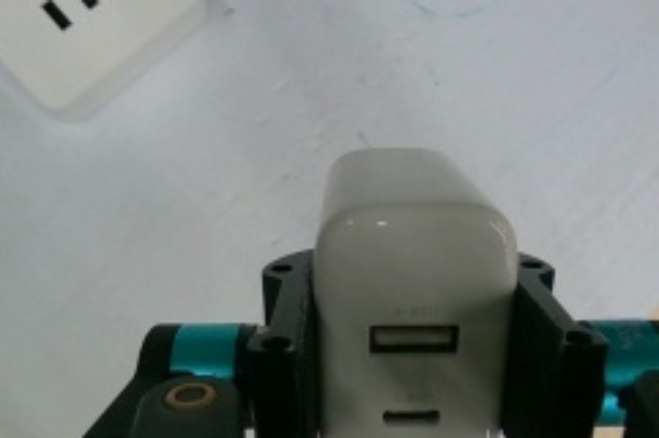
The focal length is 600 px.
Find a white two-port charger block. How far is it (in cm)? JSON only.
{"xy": [414, 266], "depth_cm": 9.2}
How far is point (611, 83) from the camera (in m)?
0.326
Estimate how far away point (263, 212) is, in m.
0.294
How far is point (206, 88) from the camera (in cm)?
28.2
